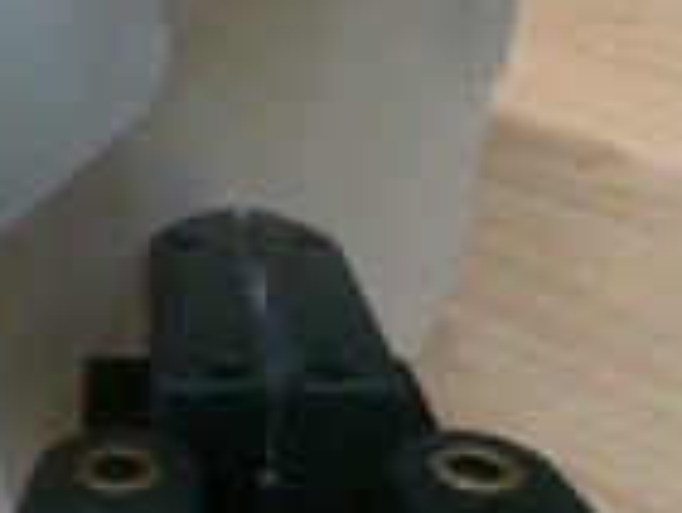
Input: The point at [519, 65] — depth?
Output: 11.6 in.
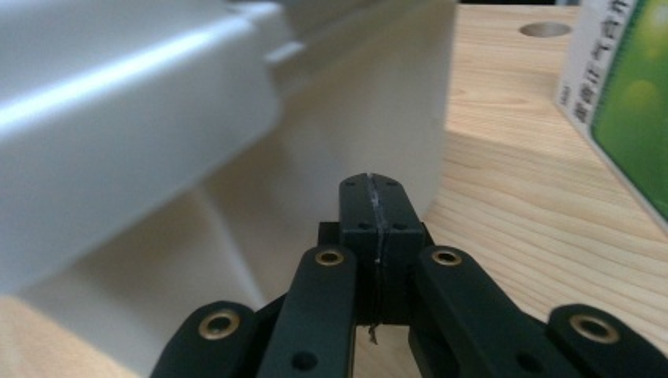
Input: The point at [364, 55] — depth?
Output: 3.5 in.
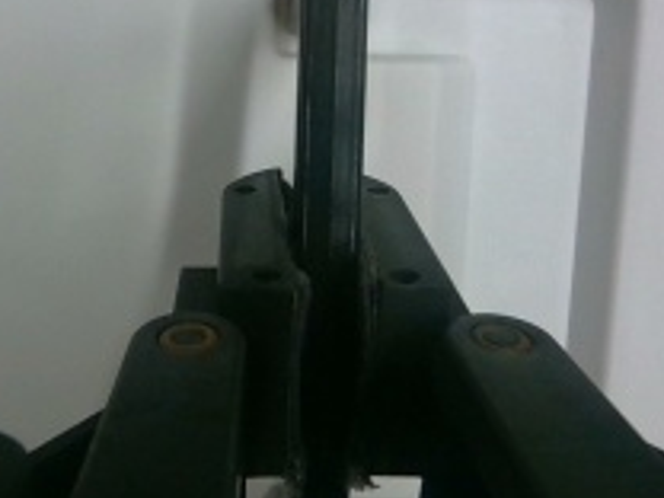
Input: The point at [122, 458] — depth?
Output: 2.3 in.
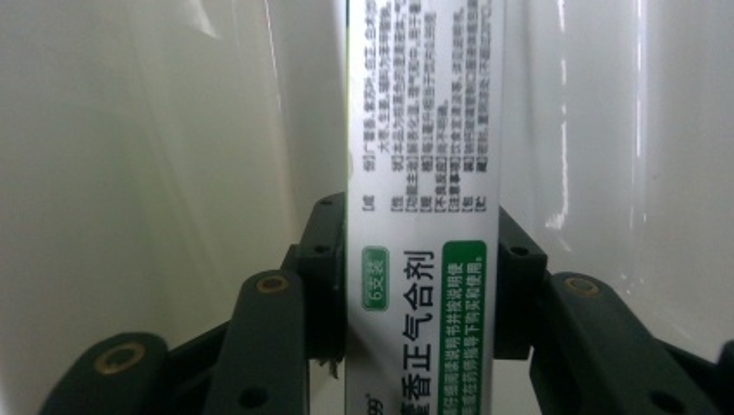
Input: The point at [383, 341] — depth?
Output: 2.9 in.
